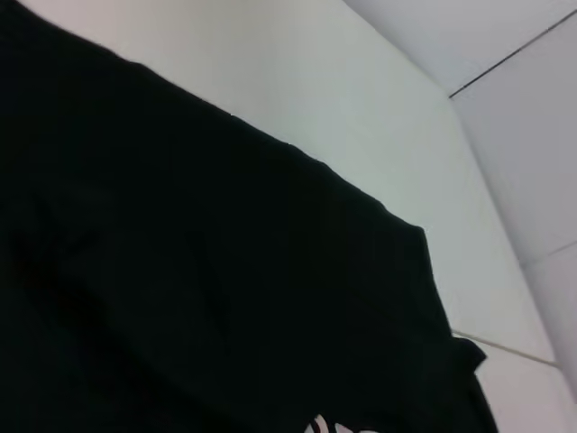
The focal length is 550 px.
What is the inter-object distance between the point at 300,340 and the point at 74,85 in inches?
9.65

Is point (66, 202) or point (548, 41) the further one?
point (548, 41)

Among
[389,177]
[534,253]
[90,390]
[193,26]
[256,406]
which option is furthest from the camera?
[534,253]

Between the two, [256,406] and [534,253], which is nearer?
[256,406]

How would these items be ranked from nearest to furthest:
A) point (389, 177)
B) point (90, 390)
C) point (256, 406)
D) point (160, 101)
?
point (90, 390) < point (256, 406) < point (160, 101) < point (389, 177)

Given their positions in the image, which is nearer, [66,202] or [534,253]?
[66,202]

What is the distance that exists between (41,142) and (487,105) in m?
0.903

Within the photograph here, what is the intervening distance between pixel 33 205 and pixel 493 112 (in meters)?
0.917

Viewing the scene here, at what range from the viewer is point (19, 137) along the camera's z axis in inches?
12.92

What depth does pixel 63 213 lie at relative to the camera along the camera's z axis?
321 mm

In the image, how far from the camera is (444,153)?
35.83 inches

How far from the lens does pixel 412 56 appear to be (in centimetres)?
104.5

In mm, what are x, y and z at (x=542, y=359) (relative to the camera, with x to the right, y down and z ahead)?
(366, 198, 782)

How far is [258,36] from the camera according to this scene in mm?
624

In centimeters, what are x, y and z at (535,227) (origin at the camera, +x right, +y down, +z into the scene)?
(41.9, 1.4, 91.9)

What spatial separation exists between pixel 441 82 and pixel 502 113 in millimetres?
136

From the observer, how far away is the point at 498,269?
2.712 ft

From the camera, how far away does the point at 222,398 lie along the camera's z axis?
0.341 meters

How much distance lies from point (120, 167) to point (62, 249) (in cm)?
8.2

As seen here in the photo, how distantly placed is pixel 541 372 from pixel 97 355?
65.8 cm

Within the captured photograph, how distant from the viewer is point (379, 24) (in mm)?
1003

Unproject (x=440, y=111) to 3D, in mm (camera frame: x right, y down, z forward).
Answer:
(289, -198, 1009)

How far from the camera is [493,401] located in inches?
24.26
